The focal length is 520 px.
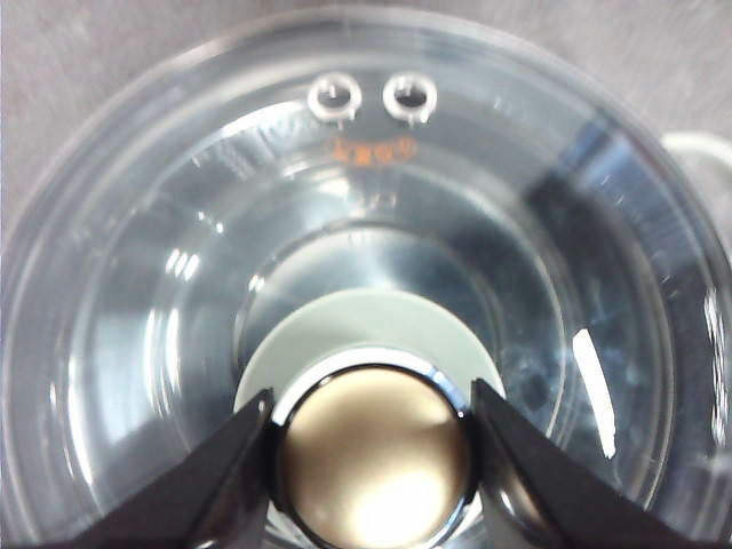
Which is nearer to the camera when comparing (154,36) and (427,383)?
(427,383)

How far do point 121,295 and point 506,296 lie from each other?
0.573 ft

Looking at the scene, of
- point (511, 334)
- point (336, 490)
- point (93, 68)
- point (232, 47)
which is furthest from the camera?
point (93, 68)

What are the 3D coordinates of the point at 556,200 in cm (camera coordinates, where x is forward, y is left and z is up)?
(21.0, -7.1, 2.9)

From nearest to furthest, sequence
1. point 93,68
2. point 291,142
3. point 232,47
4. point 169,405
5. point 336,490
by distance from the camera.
point 336,490
point 232,47
point 291,142
point 169,405
point 93,68

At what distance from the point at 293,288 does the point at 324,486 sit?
0.168 metres

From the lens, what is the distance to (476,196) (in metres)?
0.246

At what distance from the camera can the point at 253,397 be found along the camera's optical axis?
120mm

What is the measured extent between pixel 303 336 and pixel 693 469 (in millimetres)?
143

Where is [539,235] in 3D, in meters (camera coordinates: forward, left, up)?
(0.241, -0.073, 0.018)

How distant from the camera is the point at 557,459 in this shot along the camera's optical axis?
0.090 meters

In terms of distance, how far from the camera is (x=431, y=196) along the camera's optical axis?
25.4 centimetres

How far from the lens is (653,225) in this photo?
17.9cm

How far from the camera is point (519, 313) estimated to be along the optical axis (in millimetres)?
262

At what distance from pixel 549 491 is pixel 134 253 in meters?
0.163

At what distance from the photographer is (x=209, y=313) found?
24.2 centimetres

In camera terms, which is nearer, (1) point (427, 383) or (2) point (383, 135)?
(1) point (427, 383)

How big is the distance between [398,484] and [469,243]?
173 millimetres

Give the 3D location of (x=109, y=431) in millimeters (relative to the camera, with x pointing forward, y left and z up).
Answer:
(193, 101, -59)

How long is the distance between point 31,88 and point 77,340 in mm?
208

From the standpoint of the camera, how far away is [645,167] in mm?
174

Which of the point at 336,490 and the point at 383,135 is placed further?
the point at 383,135

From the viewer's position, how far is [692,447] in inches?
6.90
